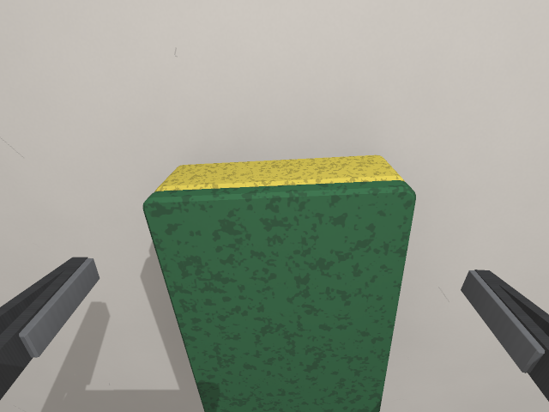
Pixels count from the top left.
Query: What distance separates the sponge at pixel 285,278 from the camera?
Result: 0.083m
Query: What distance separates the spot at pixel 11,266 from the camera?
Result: 0.121m
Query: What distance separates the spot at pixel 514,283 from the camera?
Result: 0.115m
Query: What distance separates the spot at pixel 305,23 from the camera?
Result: 0.078m
